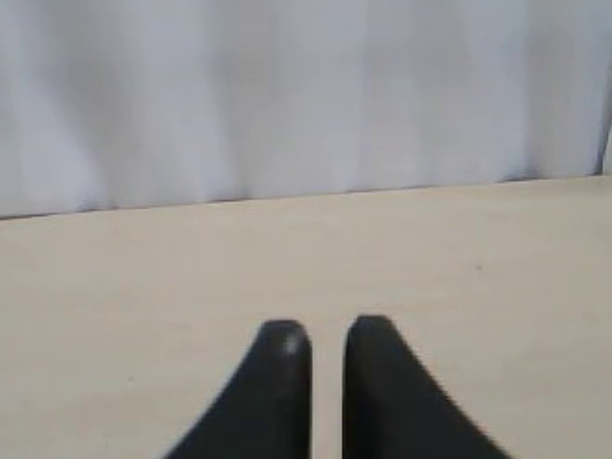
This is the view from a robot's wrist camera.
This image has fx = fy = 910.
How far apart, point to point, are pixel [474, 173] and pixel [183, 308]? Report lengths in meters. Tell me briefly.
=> Measured point to point, pixel [474, 173] and pixel [183, 308] are 0.274 m apart.
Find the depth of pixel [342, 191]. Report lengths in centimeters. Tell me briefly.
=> From the lens, pixel [342, 191] is about 71.2 cm away.
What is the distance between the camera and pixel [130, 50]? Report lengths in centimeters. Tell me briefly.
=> From the viewpoint of this photo, pixel [130, 50] is 63.9 cm away.
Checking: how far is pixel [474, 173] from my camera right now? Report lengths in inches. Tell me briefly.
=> The distance from the camera to pixel [474, 173] is 28.3 in.
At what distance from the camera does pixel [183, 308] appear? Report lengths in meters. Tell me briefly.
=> Pixel [183, 308] lies at roughly 0.566 m from the camera.
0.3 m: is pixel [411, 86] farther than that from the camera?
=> Yes
